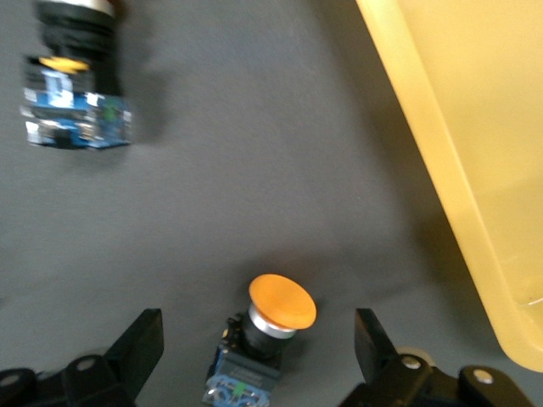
Query: To reach the orange-yellow-capped button at pixel column 282, row 301, does the yellow tray at pixel column 462, row 59 need to go left or right, judging by the image? Format: JSON
Result: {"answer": "left"}
Query: Hey, can you tell me if the orange-yellow-capped button at pixel column 282, row 301 is narrower than 2.4 cm? Format: JSON
Result: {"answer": false}
Query: which way does the orange-yellow-capped button at pixel column 282, row 301 move in the image to get to the yellow tray at pixel column 462, row 59, up or down? Format: JSON
Result: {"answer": "up"}
